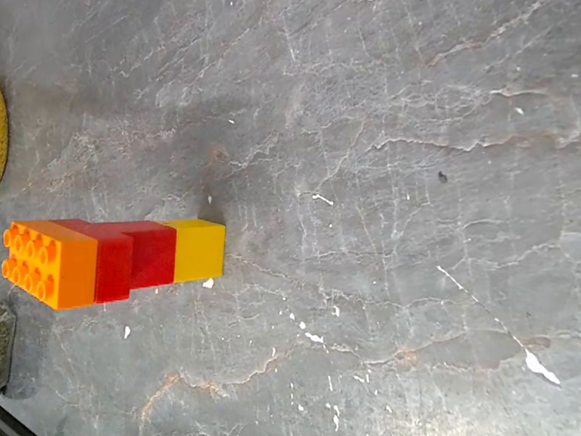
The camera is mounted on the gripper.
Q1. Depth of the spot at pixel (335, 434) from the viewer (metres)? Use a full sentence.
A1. The range from the camera to the spot at pixel (335, 434) is 0.298 m.

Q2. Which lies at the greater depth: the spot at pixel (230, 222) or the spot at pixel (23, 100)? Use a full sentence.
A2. Depth comparison of the spot at pixel (230, 222) and the spot at pixel (23, 100): the farther is the spot at pixel (23, 100).

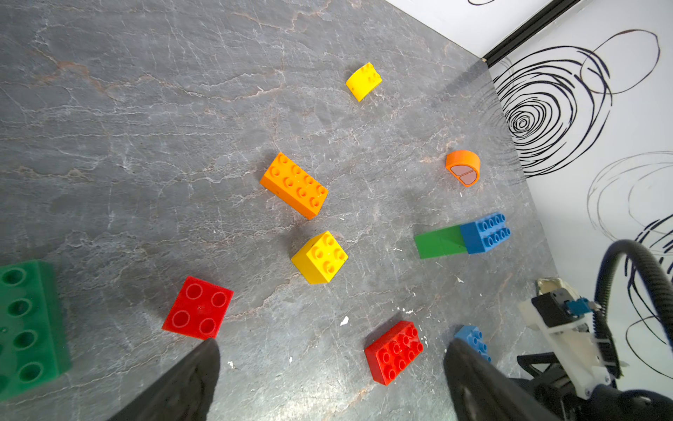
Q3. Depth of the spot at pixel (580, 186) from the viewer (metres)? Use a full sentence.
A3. The range from the camera to the spot at pixel (580, 186) is 0.575 m.

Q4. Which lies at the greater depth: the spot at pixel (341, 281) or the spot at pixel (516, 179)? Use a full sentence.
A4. Depth comparison of the spot at pixel (341, 281) and the spot at pixel (516, 179): the farther is the spot at pixel (516, 179).

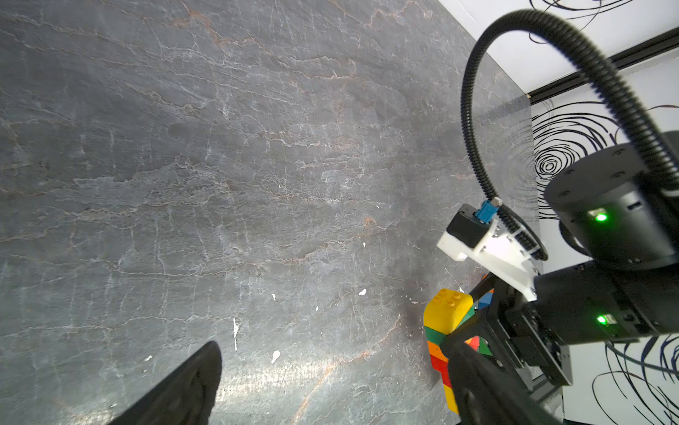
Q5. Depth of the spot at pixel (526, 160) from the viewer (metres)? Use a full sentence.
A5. The range from the camera to the spot at pixel (526, 160) is 0.655 m.

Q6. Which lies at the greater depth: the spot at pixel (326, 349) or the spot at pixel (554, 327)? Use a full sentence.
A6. Depth comparison of the spot at pixel (326, 349) and the spot at pixel (554, 327): the farther is the spot at pixel (326, 349).

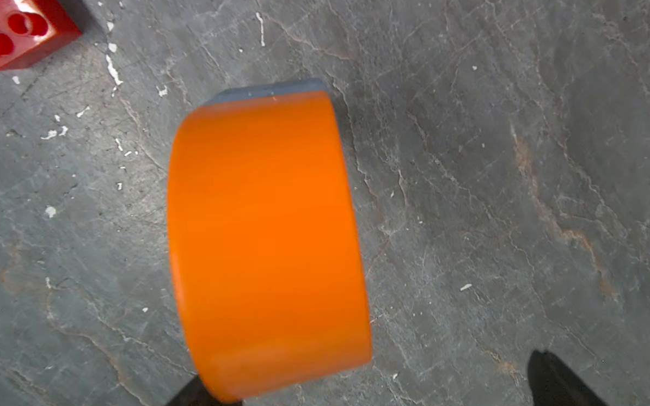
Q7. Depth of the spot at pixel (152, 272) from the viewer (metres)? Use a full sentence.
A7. The range from the camera to the spot at pixel (152, 272) is 0.236 m.

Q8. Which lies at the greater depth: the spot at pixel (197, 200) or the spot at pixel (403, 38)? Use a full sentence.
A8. Depth comparison of the spot at pixel (197, 200) and the spot at pixel (403, 38): the farther is the spot at pixel (403, 38).

